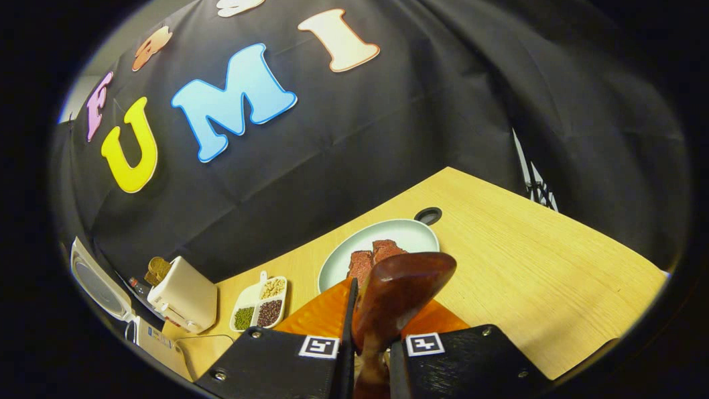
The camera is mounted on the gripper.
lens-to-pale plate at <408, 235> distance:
34.1 cm.
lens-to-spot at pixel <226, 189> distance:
54.0 cm.
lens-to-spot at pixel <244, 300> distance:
37.2 cm.
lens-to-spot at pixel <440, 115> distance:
54.9 cm.
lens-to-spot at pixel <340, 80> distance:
51.2 cm.
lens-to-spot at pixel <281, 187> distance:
57.0 cm.
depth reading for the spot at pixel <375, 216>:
47.5 cm.
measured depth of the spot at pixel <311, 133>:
54.5 cm.
